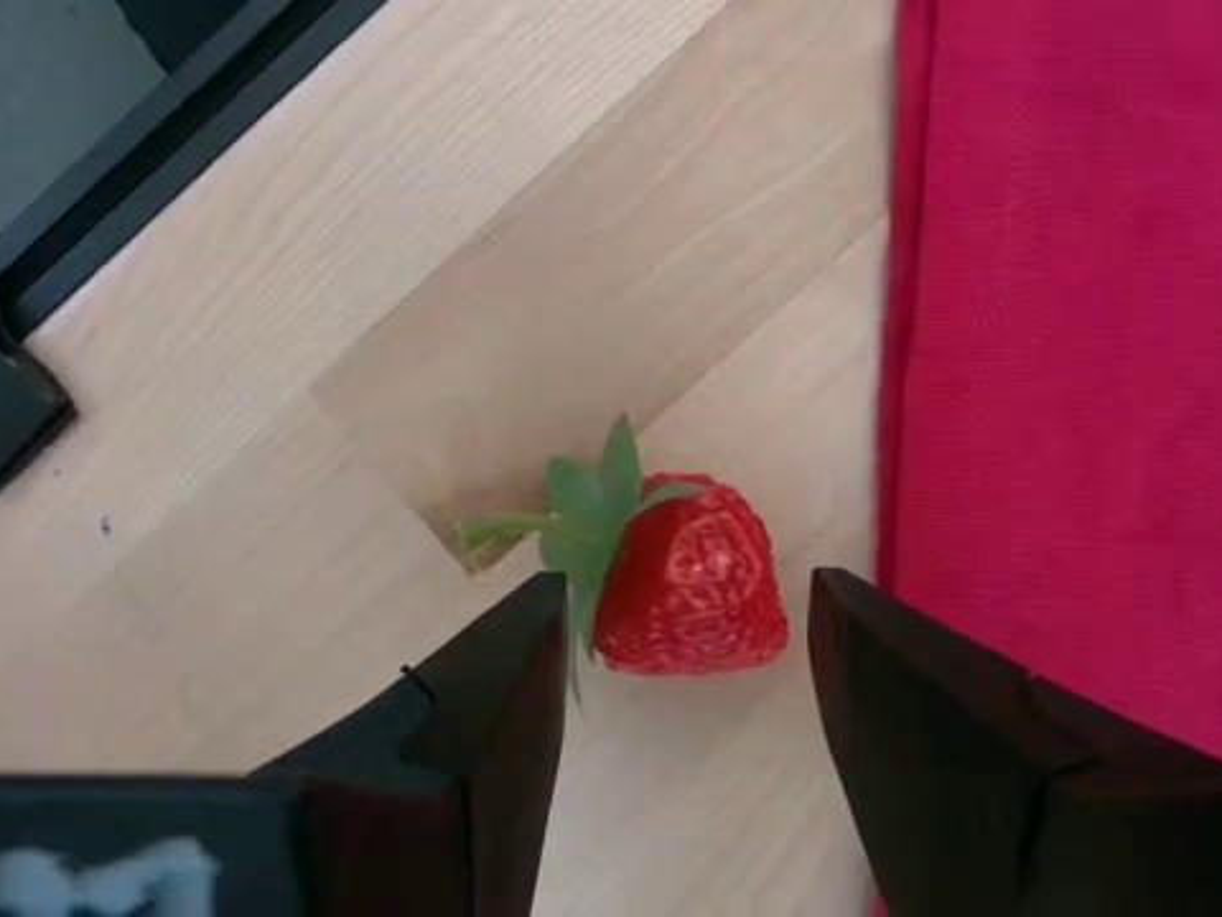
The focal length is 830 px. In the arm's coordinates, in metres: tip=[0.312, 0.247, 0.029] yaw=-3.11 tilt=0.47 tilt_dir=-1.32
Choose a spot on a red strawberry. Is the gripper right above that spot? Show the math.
Red strawberry: pixel (691, 610)
Spot straight below the gripper: (686, 603)
Gap right in the image: about 0.001 m
Gap up in the image: about 0.000 m
Image right, in the arm's axes = (cos(yaw), sin(yaw)) = (cos(-3.11), sin(-3.11)) = (-1.000, -0.032)
Image up, in the arm's axes = (-sin(yaw), cos(yaw)) = (0.032, -1.000)
Move = gap right * image right + gap up * image up = 0.001 * (-1.000, -0.032) + 0.000 * (0.032, -1.000) = (-0.001, 0.000) m
New position = tip + move = (0.312, 0.247) + (-0.001, 0.000) = (0.311, 0.247) m
Distance to move = sqrt((-0.001)^2 + 0.000^2) = 0.001 m
Lined up (within 0.02 m)? 0.001 < 0.02, so yes
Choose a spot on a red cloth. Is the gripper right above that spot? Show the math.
Red cloth: pixel (1149, 434)
Spot straight below the gripper: (686, 603)
Gap right in the image: about 0.075 m
Gap up in the image: about 0.026 m
Image right, in the arm's axes = (cos(yaw), sin(yaw)) = (cos(-3.11), sin(-3.11)) = (-1.000, -0.032)
Image up, in the arm's axes = (-sin(yaw), cos(yaw)) = (0.032, -1.000)
Move = gap right * image right + gap up * image up = 0.075 * (-1.000, -0.032) + 0.026 * (0.032, -1.000) = (-0.074, -0.028) m
New position = tip + move = (0.312, 0.247) + (-0.074, -0.028) = (0.238, 0.219) m
Distance to move = sqrt((-0.074)^2 + (-0.028)^2) = 0.079 m
Lined up (within 0.02 m)? 0.079 >= 0.02, so no
